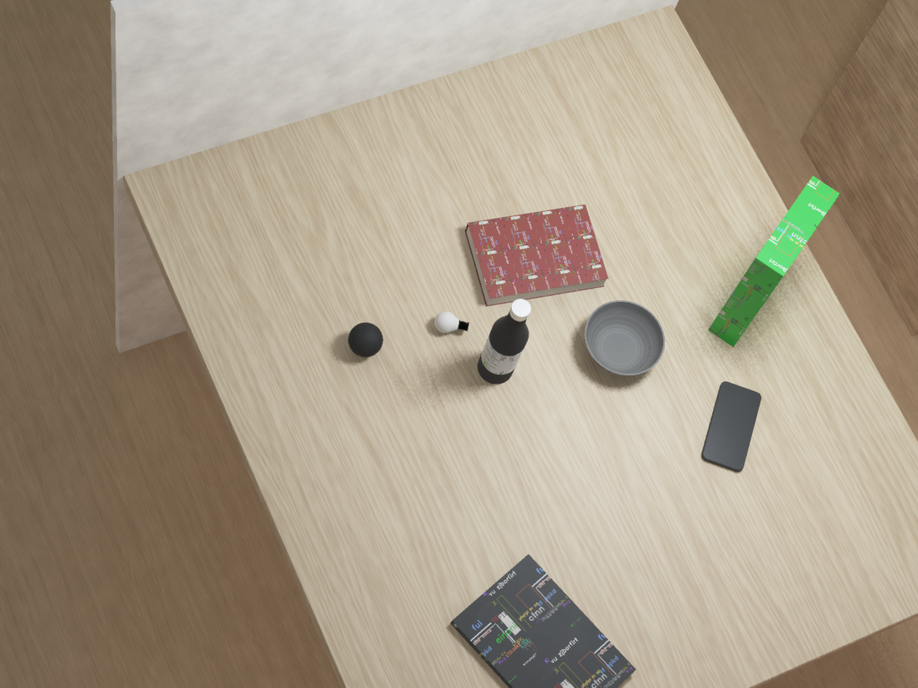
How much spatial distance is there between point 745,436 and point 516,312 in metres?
0.487

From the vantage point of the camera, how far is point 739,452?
3.124m

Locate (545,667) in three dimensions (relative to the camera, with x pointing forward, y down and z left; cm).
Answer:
(291.6, 49.6, -13.3)

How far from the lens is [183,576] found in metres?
3.646

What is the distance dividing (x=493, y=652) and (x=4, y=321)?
140.7cm

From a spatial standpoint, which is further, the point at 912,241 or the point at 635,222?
the point at 912,241

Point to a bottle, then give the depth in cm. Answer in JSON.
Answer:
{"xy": [505, 344], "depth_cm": 298.3}

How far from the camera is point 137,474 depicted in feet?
12.188

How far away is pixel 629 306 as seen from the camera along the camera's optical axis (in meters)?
3.168

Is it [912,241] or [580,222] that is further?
[912,241]

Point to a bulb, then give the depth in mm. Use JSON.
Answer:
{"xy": [449, 322], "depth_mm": 3110}

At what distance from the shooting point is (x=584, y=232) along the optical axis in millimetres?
3222

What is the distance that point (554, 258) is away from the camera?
319.2 cm

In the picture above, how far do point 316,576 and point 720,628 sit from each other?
0.642 metres

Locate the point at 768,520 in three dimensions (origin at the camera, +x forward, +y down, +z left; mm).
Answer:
(3090, 288, -502)

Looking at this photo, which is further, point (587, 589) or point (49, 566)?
point (49, 566)

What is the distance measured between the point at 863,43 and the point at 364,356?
1.441 m

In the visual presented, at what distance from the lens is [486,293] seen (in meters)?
3.163

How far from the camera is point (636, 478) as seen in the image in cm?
308.4
